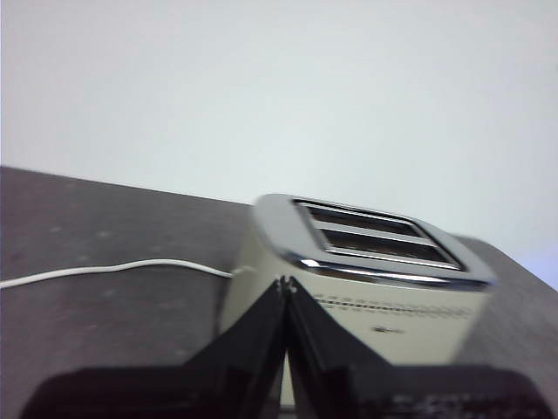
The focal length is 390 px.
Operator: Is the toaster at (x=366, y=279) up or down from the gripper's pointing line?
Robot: down
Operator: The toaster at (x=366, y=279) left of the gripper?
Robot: no
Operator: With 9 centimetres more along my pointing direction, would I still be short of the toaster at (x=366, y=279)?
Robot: yes
